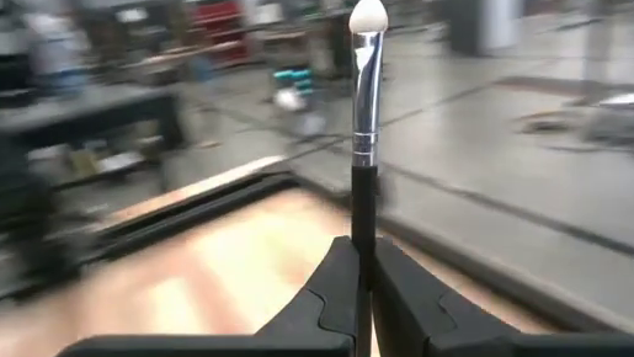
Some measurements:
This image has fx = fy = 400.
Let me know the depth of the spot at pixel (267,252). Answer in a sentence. The range from the camera to the spot at pixel (267,252) is 19.5 in.
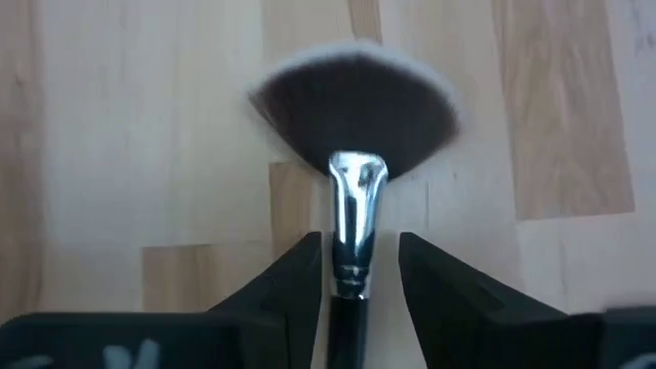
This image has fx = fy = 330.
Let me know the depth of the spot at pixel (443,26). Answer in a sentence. The range from the camera to the spot at pixel (443,26) is 4.6 in.
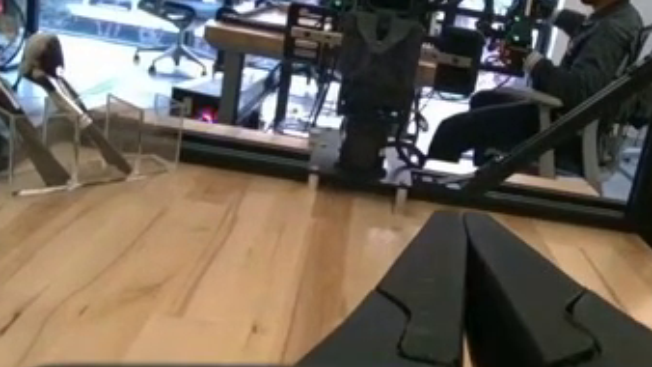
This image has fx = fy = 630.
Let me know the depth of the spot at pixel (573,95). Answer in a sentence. The range from the camera to the spot at pixel (573,95) is 85.4 in.
